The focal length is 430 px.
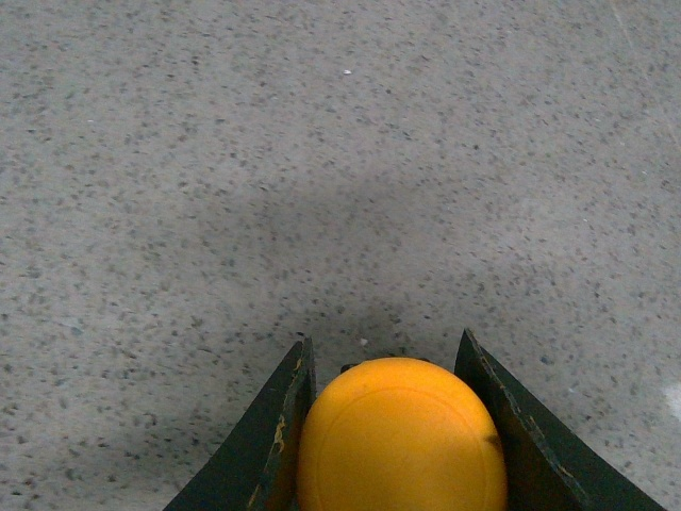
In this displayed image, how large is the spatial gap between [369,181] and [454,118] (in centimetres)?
5.3

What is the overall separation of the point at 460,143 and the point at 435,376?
0.14 metres

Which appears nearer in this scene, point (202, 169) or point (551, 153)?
point (202, 169)

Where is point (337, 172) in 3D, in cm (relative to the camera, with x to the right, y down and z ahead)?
(-0.1, -3.6, 17.4)

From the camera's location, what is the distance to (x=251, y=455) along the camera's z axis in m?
0.07

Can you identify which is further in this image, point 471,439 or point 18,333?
point 18,333

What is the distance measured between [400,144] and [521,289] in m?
0.08

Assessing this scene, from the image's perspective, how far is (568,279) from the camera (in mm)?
174

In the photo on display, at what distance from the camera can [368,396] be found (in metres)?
0.08

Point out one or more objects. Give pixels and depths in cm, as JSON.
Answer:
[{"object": "yellow-orange cap", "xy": [400, 435], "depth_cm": 7.4}]

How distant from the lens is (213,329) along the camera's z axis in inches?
5.83

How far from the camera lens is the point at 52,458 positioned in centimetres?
12.8

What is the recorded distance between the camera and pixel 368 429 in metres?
0.07

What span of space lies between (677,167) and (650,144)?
16 millimetres

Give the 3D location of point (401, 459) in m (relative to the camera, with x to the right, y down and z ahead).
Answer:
(0.011, 0.034, 0.072)

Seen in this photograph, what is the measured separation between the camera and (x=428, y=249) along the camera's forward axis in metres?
0.17

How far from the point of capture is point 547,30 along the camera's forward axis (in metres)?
0.22
